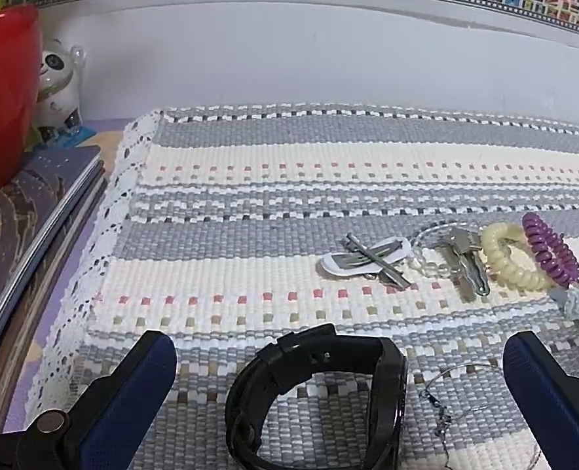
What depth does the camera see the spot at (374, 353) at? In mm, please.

about 153 millimetres

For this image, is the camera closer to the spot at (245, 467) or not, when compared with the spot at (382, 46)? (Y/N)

Y

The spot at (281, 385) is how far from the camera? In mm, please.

about 159 millimetres

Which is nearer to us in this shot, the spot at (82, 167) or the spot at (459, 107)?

the spot at (82, 167)

